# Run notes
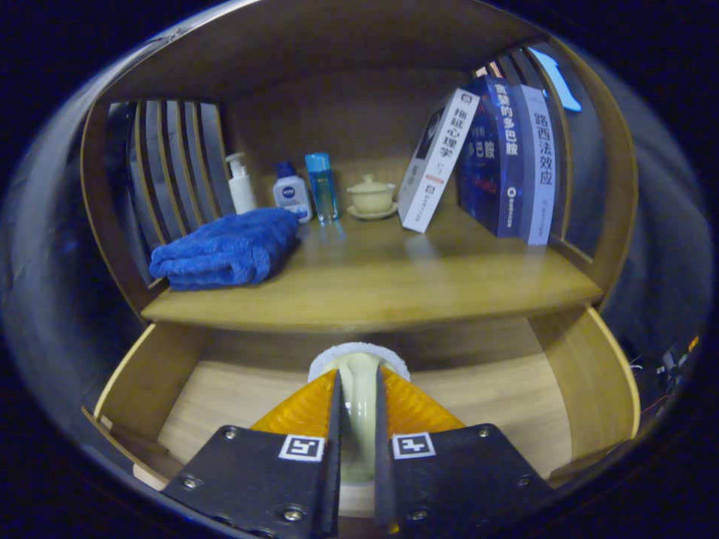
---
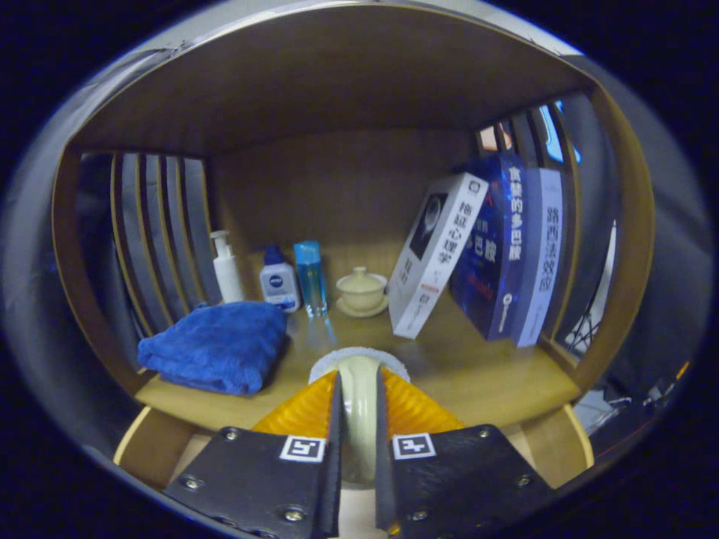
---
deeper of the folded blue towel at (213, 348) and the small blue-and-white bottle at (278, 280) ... the small blue-and-white bottle
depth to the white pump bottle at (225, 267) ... 38.9 cm
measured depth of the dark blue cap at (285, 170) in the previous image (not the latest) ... 39.1 cm
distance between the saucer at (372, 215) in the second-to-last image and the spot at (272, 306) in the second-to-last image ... 24.4 cm
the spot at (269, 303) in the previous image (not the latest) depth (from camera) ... 21.9 cm
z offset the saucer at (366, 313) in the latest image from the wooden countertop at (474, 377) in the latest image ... 15.2 cm
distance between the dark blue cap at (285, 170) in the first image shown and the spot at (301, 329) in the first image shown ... 33.8 cm
